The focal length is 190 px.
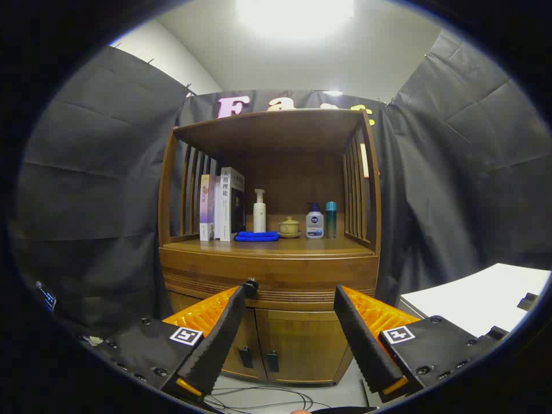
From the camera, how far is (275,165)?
30.70 inches

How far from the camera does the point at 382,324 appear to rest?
7.1 centimetres

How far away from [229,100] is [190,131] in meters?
1.208

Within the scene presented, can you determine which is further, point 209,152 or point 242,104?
point 242,104

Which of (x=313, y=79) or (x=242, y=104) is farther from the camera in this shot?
(x=313, y=79)

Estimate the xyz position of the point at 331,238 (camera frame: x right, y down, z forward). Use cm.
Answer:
(18.9, 12.5, 61.7)

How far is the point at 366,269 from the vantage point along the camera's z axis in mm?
349

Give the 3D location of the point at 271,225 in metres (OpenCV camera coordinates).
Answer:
(-0.018, 0.083, 0.757)

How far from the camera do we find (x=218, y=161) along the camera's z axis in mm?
808

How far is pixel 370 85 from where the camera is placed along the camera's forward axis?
6.566 ft

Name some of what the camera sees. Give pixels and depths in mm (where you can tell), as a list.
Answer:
- small lidded pot [289,227]: 655 mm
- wooden cabinet [271,270]: 388 mm
- folded blue cloth [257,237]: 599 mm
- white table [480,299]
- white pump bottle [260,213]: 665 mm
- countertop stand books [222,206]: 602 mm

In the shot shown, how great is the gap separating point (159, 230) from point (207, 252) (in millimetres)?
168

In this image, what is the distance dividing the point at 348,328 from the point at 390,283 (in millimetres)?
1374

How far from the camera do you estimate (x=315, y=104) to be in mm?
1363

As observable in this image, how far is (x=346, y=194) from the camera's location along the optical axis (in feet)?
2.240

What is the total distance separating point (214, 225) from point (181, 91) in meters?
1.597

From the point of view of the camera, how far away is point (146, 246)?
90.3 cm

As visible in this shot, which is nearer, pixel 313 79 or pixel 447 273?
pixel 447 273
